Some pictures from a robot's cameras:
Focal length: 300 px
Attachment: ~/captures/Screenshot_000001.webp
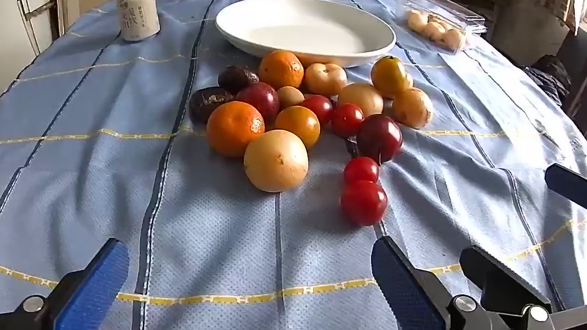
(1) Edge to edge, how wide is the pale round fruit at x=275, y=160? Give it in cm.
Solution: 4.6 centimetres
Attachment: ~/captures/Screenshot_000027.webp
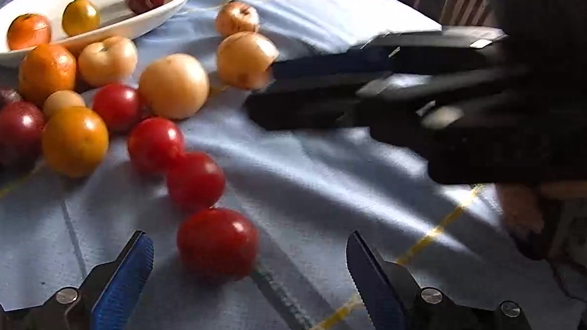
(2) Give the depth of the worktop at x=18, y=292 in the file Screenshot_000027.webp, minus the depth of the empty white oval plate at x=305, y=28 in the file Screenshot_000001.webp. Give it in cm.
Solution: -34.7 centimetres
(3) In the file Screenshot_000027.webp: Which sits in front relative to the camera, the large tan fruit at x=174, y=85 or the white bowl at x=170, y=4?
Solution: The large tan fruit
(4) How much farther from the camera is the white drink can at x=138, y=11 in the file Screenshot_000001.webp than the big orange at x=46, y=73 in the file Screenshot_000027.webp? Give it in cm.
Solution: 24.8 centimetres
